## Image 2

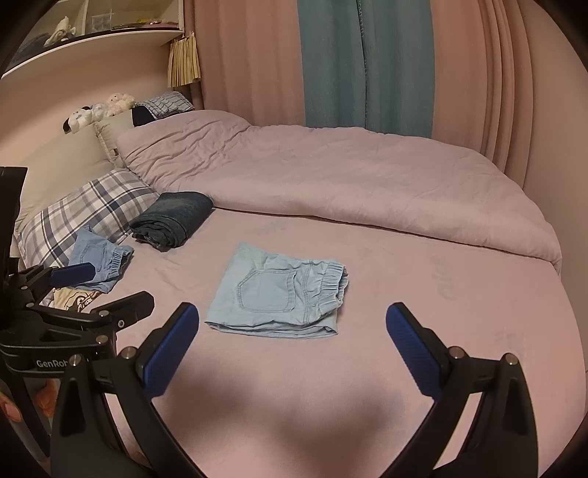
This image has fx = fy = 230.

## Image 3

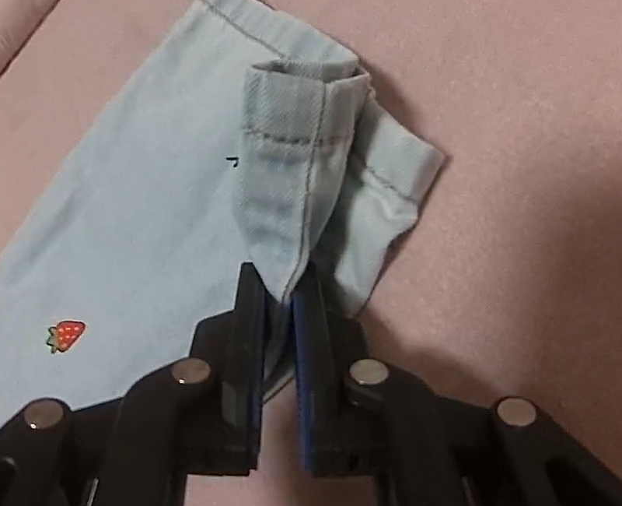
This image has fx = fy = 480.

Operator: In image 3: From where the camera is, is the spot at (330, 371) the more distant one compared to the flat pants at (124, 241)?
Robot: No.
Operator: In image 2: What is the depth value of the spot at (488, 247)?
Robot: Around 46.7 centimetres.
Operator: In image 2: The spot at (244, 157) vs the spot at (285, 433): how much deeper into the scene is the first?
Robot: Around 69.5 centimetres.
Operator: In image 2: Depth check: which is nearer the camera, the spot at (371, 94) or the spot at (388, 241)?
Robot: The spot at (388, 241).
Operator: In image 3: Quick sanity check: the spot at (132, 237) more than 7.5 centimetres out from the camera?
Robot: Yes.
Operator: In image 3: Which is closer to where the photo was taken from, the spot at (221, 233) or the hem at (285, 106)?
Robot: The hem at (285, 106).
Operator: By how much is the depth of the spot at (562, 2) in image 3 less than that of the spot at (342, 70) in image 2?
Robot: 81.4 centimetres.
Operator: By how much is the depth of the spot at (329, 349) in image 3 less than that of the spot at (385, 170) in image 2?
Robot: 61.3 centimetres.
